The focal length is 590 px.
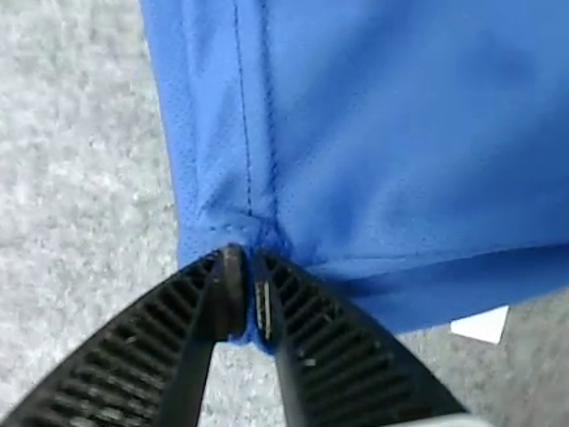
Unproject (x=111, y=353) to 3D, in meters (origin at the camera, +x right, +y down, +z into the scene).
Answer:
(-0.027, 0.022, 0.095)

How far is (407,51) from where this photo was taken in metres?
0.134

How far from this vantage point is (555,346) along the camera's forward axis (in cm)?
17.8

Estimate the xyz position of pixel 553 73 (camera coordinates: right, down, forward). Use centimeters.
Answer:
(6.1, -3.2, 13.4)

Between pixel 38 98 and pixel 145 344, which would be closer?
pixel 145 344

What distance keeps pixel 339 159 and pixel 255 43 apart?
0.111 feet

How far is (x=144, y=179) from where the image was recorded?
15.7 centimetres

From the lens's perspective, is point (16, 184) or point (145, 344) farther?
point (16, 184)

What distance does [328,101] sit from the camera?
0.449 feet

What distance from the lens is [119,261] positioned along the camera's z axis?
0.167 meters

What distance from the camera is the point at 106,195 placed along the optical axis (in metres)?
0.159

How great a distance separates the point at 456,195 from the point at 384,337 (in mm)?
55

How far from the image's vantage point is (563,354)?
17.9 cm

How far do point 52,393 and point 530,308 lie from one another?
134 millimetres

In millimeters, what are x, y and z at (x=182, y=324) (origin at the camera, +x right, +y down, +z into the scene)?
(-18, 19, 103)

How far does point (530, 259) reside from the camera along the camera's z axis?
0.484 ft

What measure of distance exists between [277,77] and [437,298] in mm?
66

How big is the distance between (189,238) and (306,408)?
6.8 cm

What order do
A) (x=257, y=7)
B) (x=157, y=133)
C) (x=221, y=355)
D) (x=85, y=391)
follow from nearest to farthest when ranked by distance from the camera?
(x=85, y=391) → (x=257, y=7) → (x=157, y=133) → (x=221, y=355)

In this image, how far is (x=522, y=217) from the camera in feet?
0.473

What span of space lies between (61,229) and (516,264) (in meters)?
0.119

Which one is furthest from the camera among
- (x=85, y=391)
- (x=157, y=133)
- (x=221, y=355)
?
(x=221, y=355)
